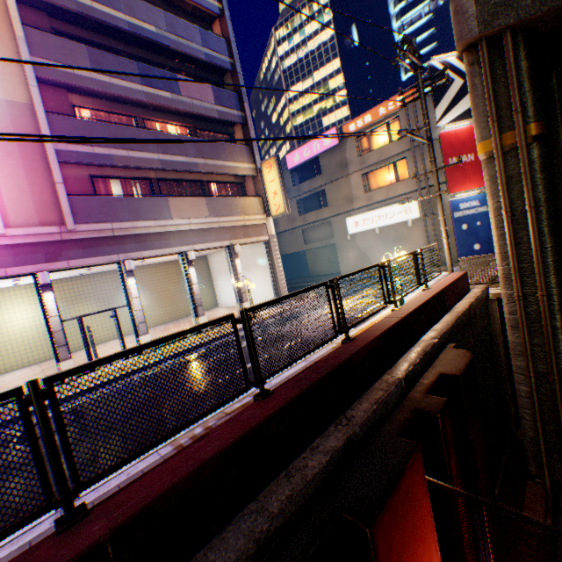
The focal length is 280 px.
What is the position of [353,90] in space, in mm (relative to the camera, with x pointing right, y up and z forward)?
(12979, 34061, 50344)

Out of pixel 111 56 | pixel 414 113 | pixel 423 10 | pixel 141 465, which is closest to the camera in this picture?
pixel 141 465

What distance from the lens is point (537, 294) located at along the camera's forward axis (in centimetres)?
817

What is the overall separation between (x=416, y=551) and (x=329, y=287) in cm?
404

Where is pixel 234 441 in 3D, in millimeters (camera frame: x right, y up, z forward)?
(-529, -1805, 3164)

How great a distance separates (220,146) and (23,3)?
9.06 m

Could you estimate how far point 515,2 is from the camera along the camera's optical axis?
712cm

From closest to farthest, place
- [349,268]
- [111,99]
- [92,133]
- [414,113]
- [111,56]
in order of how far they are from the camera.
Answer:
[92,133]
[111,56]
[111,99]
[414,113]
[349,268]

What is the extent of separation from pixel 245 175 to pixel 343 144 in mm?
11530

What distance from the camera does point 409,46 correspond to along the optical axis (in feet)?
32.7

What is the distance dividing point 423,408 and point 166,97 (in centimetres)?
1659

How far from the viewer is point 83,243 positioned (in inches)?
440

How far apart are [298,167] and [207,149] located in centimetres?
1441

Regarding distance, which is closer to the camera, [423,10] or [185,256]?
[185,256]

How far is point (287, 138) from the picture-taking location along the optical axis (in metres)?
6.47

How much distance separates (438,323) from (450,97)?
63.1 ft

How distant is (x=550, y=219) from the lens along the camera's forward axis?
26.3ft

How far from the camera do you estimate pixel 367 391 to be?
5.07 metres

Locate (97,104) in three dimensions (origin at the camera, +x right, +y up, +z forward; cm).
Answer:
(-849, 812, 1296)

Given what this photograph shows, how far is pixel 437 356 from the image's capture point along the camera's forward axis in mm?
6637

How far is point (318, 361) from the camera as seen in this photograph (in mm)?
4910

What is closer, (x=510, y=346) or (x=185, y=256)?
(x=510, y=346)

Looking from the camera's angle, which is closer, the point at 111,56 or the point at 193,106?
the point at 111,56
